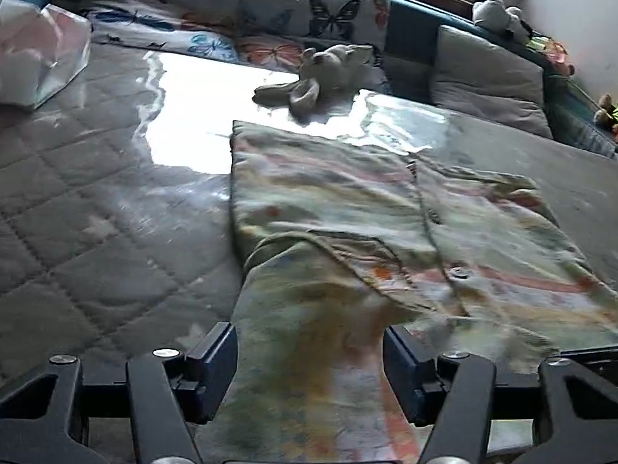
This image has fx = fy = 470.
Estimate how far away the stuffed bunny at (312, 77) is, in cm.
56.8
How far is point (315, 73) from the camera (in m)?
0.54
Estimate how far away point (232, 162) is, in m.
0.35
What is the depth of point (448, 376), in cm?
10.2
